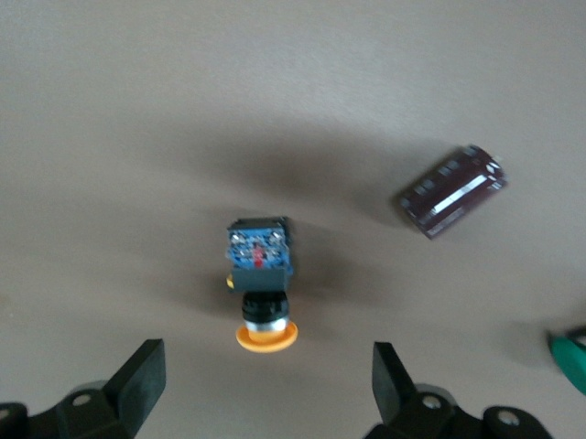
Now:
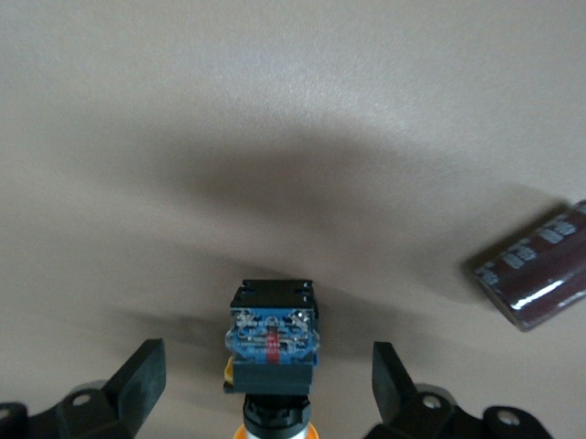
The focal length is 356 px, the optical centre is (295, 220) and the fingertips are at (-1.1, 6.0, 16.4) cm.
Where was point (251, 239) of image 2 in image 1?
[241, 189]
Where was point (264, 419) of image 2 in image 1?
[255, 309]
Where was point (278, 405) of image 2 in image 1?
[264, 299]
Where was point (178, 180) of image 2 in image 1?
[192, 159]
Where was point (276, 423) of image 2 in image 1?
[264, 311]
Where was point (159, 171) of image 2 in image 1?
[180, 153]
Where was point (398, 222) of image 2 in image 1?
[345, 173]
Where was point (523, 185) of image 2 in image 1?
[430, 138]
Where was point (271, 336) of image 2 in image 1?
[256, 249]
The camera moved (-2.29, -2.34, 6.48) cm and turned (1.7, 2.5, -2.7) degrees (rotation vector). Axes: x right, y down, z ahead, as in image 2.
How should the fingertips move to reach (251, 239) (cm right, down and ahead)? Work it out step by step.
Match in image 1: (241, 189)
Lens distortion: small
Corrected for the turn = (241, 189) rotated by (-1.7, -2.5, 2.7) degrees = (226, 197)
Parallax in y = 197 − 239 = -42 px
Pixels from centre = 197 − 220 = -23 px
Depth = (focal length × move down − pixels from centre × move ahead) / parallax = (356 × (-2.34) − (-23) × 6.48) / (-42) = (-833.04 − (-149.04)) / (-42) = -684 / (-42) = 16.3 cm
Right of the camera = (x − centre x) × depth / focal length = (251 − 295) × 16.3 / 356 = -2.0 cm
Down from the camera = (y − centre y) × depth / focal length = (239 − 220) × 16.3 / 356 = 0.9 cm
From the fingertips = (right, down, depth) − fingertips = (-2.0, 0.9, 16.3) − (-1.1, 6.0, 16.4) = (-0.9, -5.1, -0.1) cm
Would closing now pinch that exact spot? no
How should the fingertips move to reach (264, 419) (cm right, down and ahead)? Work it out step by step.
Match in image 1: (255, 309)
Lens distortion: small
Corrected for the turn = (255, 309) rotated by (-1.7, -2.5, 2.7) degrees = (234, 319)
Parallax in y = 319 − 419 = -100 px
Pixels from centre = 319 − 220 = 99 px
Depth = (focal length × move down − pixels from centre × move ahead) / parallax = (356 × (-2.34) − 99 × 6.48) / (-100) = (-833.04 − 641.52) / (-100) = -1474.56 / (-100) = 14.7 cm
Right of the camera = (x − centre x) × depth / focal length = (264 − 295) × 14.7 / 356 = -1.3 cm
Down from the camera = (y − centre y) × depth / focal length = (419 − 220) × 14.7 / 356 = 8.2 cm
From the fingertips = (right, down, depth) − fingertips = (-1.3, 8.2, 14.7) − (-1.1, 6.0, 16.4) = (-0.2, 2.2, -1.7) cm
Would closing now pinch that exact spot? no
